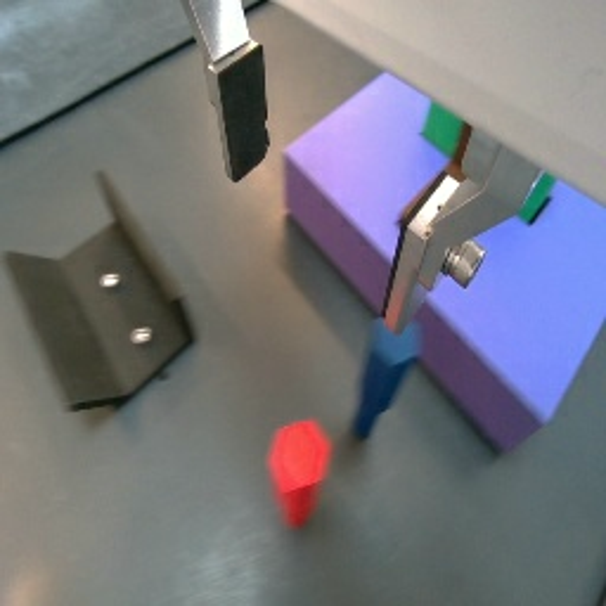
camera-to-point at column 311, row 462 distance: 15.4 centimeters
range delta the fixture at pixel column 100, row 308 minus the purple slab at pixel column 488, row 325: 5.5 centimeters
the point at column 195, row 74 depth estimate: 42.8 centimeters
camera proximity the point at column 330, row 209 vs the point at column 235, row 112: The point at column 235, row 112
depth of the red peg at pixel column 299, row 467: 15.3 centimeters
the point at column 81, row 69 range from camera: 39.7 centimeters
